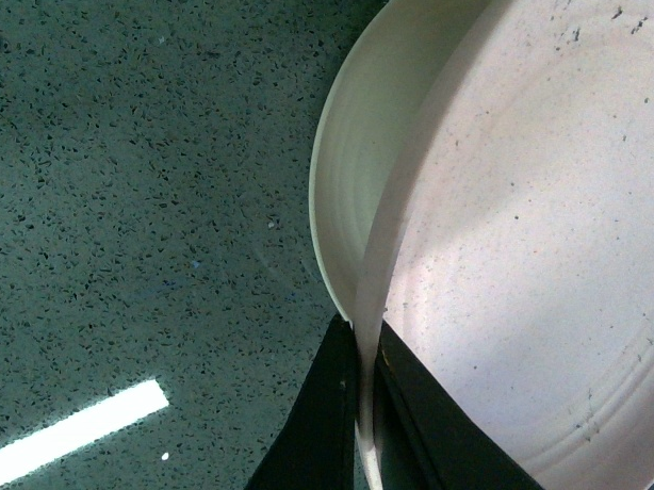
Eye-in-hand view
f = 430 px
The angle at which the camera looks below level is 69 deg.
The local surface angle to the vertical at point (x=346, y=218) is 73 deg.
